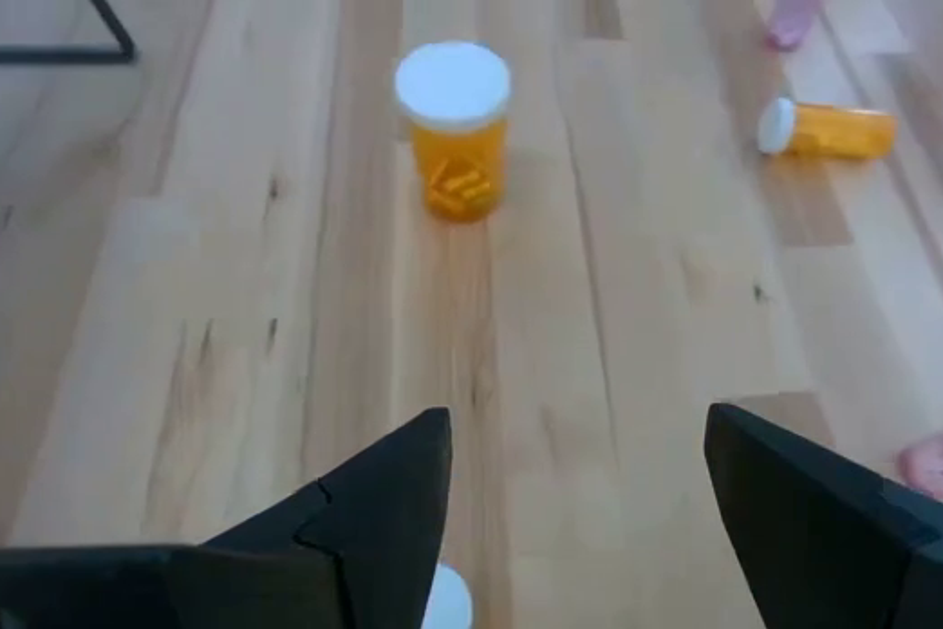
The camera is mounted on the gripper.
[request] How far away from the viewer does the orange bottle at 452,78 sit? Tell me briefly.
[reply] Looking through the camera, the orange bottle at 452,78 is about 22.8 cm away.
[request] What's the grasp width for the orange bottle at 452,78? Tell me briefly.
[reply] The width of the orange bottle at 452,78 is 3.7 cm.
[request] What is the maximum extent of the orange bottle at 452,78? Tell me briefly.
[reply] Taking its longest dimension, the orange bottle at 452,78 measures about 7.5 cm.
